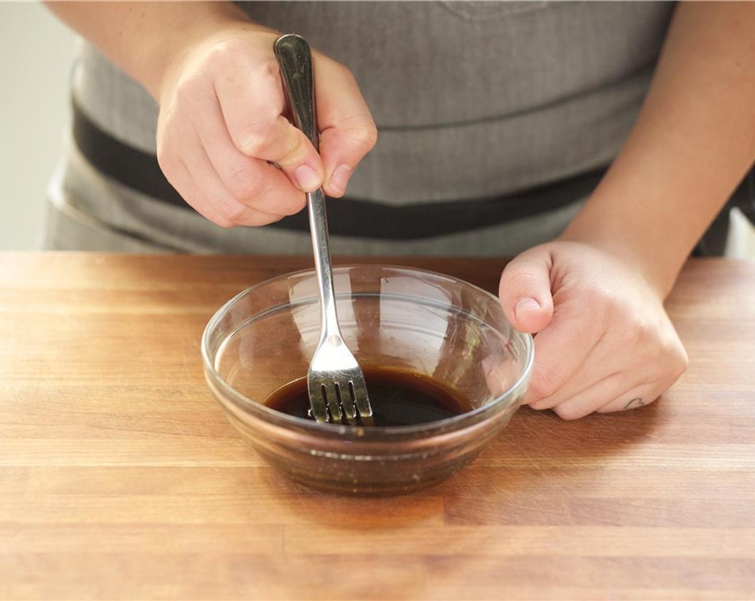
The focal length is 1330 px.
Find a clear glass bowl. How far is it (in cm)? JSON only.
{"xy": [380, 340], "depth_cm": 65.5}
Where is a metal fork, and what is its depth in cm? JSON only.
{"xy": [332, 351], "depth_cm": 61.9}
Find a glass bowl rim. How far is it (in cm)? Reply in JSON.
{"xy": [356, 429], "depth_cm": 52.4}
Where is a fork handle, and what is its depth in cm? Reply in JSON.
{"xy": [308, 125], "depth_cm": 59.7}
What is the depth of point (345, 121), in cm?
60.3
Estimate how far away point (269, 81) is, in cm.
58.1
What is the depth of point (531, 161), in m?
0.831
